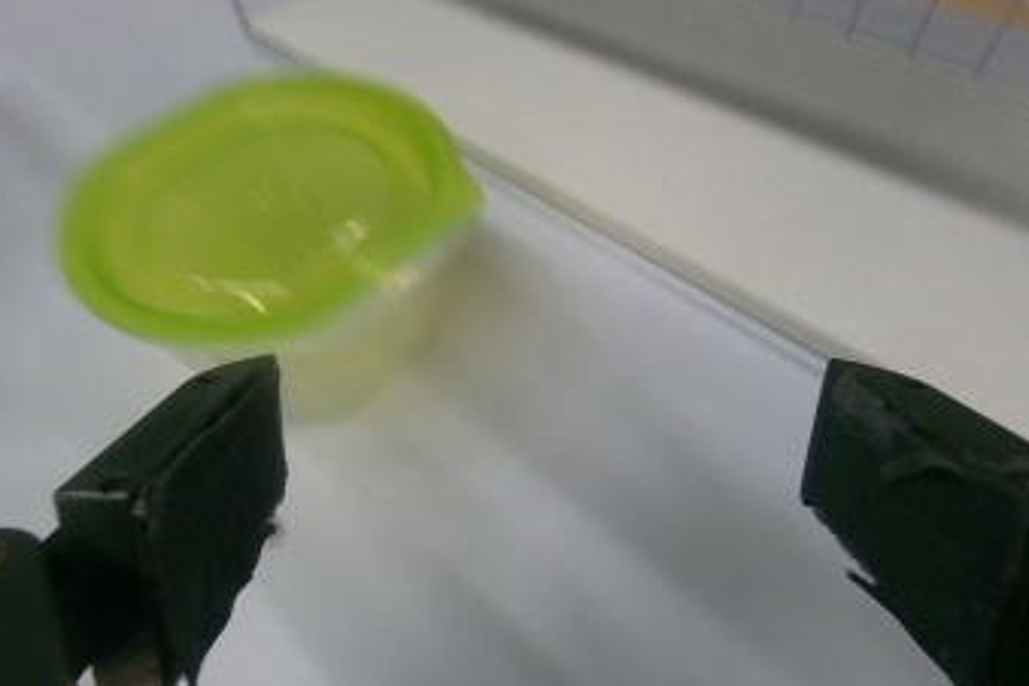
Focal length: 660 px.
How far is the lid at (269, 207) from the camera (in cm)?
16.6
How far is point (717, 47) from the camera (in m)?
0.282
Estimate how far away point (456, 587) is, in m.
0.168
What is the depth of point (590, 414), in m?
0.196
